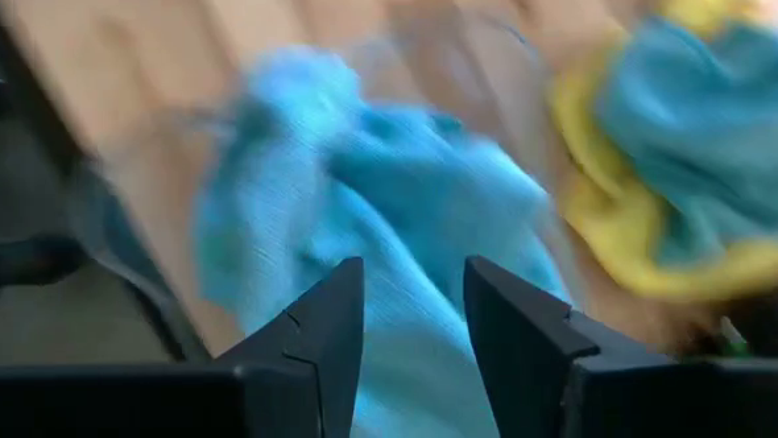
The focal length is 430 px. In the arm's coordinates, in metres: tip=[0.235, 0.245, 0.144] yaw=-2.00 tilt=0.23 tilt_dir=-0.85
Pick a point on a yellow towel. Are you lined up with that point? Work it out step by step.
Yellow towel: at (616, 213)
Spot straight below the gripper: (372, 194)
Gap right in the picture ≈ 0.149 m
Gap up in the picture ≈ -0.010 m
Picture right, in the arm's axes = (cos(yaw), sin(yaw)) = (cos(-2.00), sin(-2.00)) = (-0.416, -0.909)
Picture up, in the arm's axes = (-sin(yaw), cos(yaw)) = (0.909, -0.416)
Move = gap right * picture right + gap up * picture up = 0.149 * (-0.416, -0.909) + (-0.010) * (0.909, -0.416) = (-0.071, -0.131) m
Target = tip + move = (0.235, 0.245) + (-0.071, -0.131) = (0.164, 0.114) m
Distance to move = sqrt((-0.071)^2 + (-0.131)^2) = 0.149 m
Lined up (within 0.02 m)? 0.149 >= 0.02, so no
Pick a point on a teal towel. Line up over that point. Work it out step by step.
Teal towel: at (695, 99)
Spot straight below the gripper: (372, 194)
Gap right in the picture ≈ 0.161 m
Gap up in the picture ≈ 0.055 m
Picture right, in the arm's axes = (cos(yaw), sin(yaw)) = (cos(-2.00), sin(-2.00)) = (-0.416, -0.909)
Picture up, in the arm's axes = (-sin(yaw), cos(yaw)) = (0.909, -0.416)
Move = gap right * picture right + gap up * picture up = 0.161 * (-0.416, -0.909) + 0.055 * (0.909, -0.416) = (-0.017, -0.169) m
Target = tip + move = (0.235, 0.245) + (-0.017, -0.169) = (0.218, 0.076) m
Distance to move = sqrt((-0.017)^2 + (-0.169)^2) = 0.170 m
Lined up to begin with (within 0.02 m)? 0.170 >= 0.02, so no
